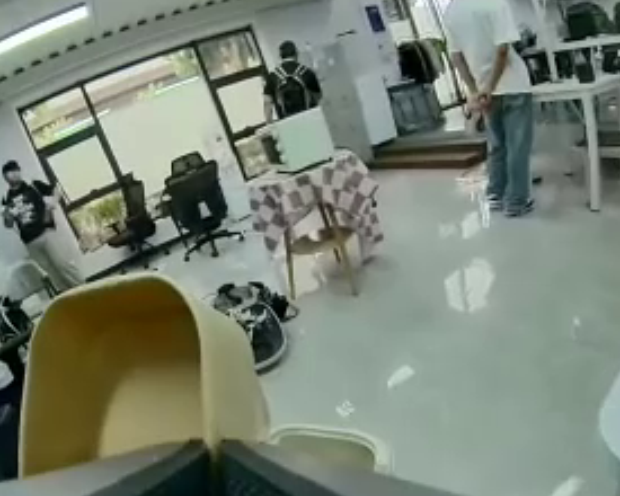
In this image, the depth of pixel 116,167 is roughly 13 ft.
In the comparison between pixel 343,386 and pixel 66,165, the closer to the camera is pixel 343,386.
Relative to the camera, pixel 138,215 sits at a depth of 13 ft.
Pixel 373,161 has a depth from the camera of 16 ft.
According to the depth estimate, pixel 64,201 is 12 ft from the camera.
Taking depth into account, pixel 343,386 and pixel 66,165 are 15 ft apart.
